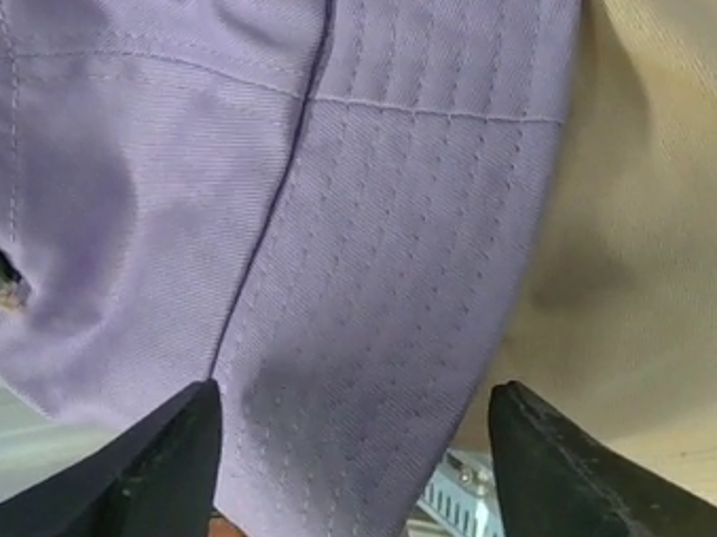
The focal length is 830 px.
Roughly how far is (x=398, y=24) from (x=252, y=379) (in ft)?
0.23

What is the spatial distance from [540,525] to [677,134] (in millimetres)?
87

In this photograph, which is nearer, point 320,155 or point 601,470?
point 601,470

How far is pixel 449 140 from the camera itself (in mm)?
144

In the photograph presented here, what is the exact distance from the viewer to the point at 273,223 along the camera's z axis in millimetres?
153

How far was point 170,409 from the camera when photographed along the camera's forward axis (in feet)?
0.40

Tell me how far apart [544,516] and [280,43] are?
94 millimetres

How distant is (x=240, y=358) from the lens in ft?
0.52

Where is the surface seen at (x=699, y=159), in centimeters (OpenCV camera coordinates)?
(6.3, -2.0, 15.2)

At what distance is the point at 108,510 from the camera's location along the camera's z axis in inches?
3.23

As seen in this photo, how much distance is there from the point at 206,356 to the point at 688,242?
9.5cm

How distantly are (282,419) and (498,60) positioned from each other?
0.246 ft

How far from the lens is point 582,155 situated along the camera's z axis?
0.503ft

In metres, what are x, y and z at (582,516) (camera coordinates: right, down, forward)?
(0.022, 0.024, 0.081)

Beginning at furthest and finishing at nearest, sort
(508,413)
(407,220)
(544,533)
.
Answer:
(407,220)
(508,413)
(544,533)

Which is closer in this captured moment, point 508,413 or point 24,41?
point 508,413

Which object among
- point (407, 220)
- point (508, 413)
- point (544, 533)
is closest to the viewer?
point (544, 533)

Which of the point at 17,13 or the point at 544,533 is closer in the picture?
the point at 544,533

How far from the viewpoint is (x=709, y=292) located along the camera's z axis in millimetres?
162

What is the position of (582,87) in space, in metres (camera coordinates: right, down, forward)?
(0.041, -0.033, 0.150)

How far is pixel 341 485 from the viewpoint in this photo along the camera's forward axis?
0.15 metres

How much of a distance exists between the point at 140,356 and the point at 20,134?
5.3 cm

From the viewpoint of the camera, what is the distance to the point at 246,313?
0.16 meters
